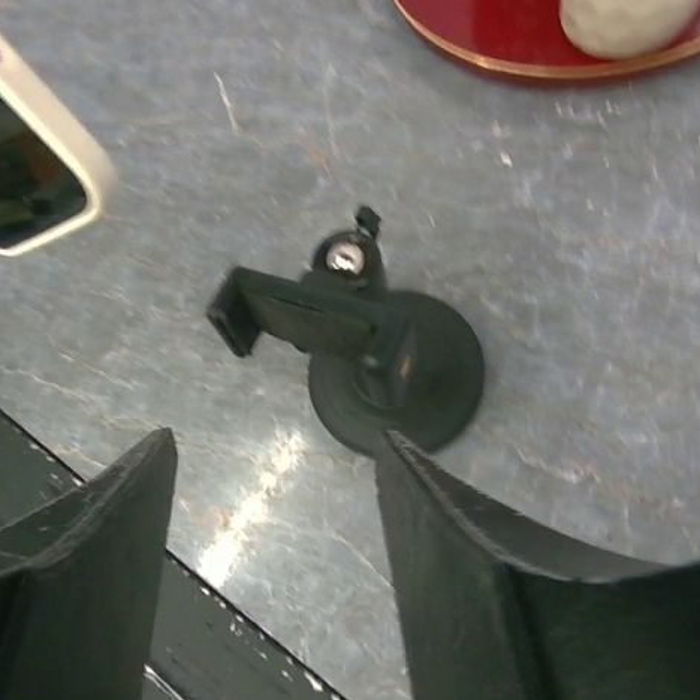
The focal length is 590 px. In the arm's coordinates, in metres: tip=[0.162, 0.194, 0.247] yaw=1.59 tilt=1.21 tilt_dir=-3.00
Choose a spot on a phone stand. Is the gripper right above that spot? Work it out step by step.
Phone stand: at (397, 362)
Going straight down, the gripper lands at: (390, 508)
Gap right in the image ≈ 0.027 m
Gap up in the image ≈ 0.033 m
Image right, in the arm's axes = (cos(yaw), sin(yaw)) = (cos(1.59), sin(1.59)) = (-0.019, 1.000)
Image up, in the arm's axes = (-sin(yaw), cos(yaw)) = (-1.000, -0.019)
Move = gap right * image right + gap up * image up = 0.027 * (-0.019, 1.000) + 0.033 * (-1.000, -0.019) = (-0.034, 0.026) m
Goal = tip + move = (0.162, 0.194) + (-0.034, 0.026) = (0.128, 0.220) m
Distance to move = sqrt((-0.034)^2 + 0.026^2) = 0.043 m
Lined up (within 0.02 m)? 0.043 >= 0.02, so no
